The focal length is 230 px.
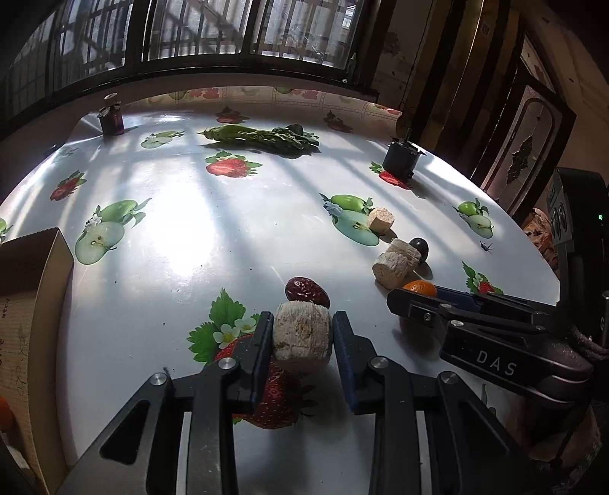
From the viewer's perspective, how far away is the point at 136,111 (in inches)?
15.08

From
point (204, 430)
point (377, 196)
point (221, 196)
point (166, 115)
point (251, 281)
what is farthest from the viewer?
point (166, 115)

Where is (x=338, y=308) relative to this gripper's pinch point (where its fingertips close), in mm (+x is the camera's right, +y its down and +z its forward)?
(25, 3, 34)

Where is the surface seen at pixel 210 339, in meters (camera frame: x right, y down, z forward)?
(-0.057, 0.050, 0.129)

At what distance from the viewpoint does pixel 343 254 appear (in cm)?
20.5

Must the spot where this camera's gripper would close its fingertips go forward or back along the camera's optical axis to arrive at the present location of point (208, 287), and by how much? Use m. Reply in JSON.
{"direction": "forward", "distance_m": 0.023}

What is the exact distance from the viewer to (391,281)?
176mm

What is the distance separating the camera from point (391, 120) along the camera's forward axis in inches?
21.96

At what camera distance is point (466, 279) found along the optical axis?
0.715ft

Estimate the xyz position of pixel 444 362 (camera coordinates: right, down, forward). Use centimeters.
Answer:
(11.1, 8.3, 14.6)

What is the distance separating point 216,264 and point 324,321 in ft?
0.320

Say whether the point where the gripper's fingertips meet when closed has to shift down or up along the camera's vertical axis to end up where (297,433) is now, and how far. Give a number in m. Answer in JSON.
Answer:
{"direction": "down", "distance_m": 0.061}

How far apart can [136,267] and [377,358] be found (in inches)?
6.90

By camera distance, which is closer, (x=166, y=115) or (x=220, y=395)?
(x=220, y=395)

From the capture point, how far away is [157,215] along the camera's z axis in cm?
19.1

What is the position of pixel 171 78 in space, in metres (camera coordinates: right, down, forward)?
(-0.615, -0.833, 0.722)

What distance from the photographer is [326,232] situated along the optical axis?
219mm

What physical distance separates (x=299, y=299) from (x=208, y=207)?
13.3 cm

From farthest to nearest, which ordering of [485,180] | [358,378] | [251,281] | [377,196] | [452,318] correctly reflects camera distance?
[485,180] → [377,196] → [251,281] → [452,318] → [358,378]

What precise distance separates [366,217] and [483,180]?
8.147ft

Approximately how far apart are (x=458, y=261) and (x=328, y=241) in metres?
0.169

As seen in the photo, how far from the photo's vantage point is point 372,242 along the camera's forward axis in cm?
22.6

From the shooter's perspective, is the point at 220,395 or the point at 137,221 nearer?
the point at 220,395

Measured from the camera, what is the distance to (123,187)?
0.696 feet

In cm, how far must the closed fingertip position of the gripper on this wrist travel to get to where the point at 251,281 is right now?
5.3

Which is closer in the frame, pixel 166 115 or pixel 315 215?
pixel 315 215

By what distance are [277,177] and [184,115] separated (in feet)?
1.198
